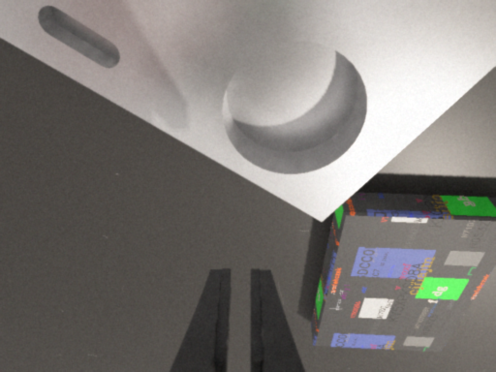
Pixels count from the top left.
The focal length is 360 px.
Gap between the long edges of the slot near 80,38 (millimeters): 7
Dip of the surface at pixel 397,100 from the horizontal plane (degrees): 0
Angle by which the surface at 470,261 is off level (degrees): 0
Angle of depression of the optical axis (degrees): 53
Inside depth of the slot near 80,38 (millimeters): 7
